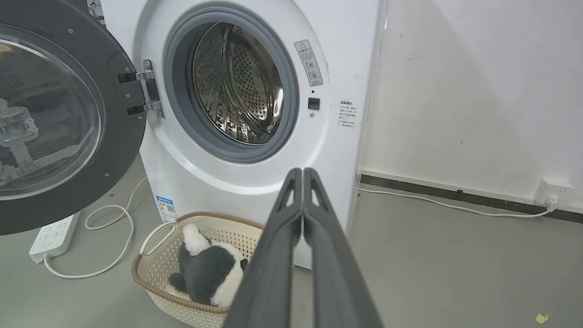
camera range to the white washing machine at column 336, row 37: 14.6 inches
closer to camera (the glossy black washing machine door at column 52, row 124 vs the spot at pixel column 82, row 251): the glossy black washing machine door at column 52, row 124
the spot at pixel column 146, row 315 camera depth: 22.3 inches
